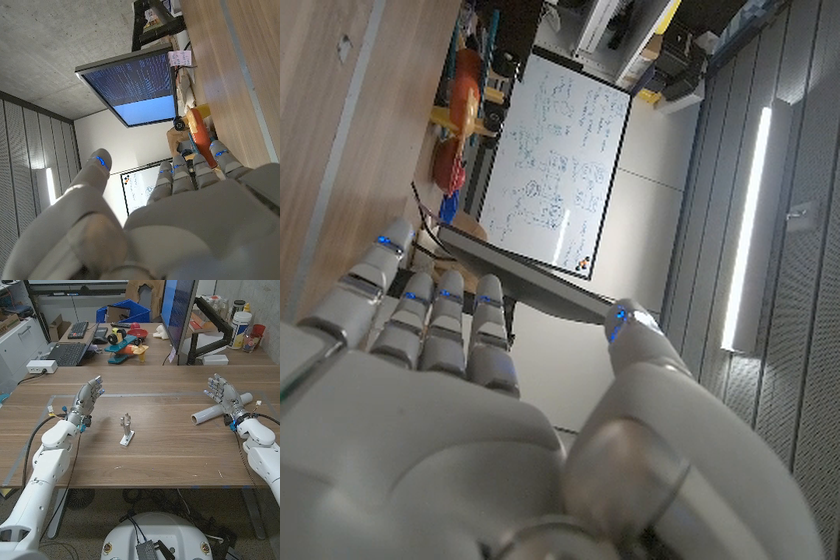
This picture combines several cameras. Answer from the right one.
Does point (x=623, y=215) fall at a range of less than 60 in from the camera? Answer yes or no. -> no
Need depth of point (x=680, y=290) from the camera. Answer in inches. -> about 98.6 in
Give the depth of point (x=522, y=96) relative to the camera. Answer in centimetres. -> about 219.0 cm
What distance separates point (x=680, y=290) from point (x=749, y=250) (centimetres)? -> about 64.3 cm
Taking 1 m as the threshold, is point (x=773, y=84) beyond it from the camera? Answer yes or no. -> yes
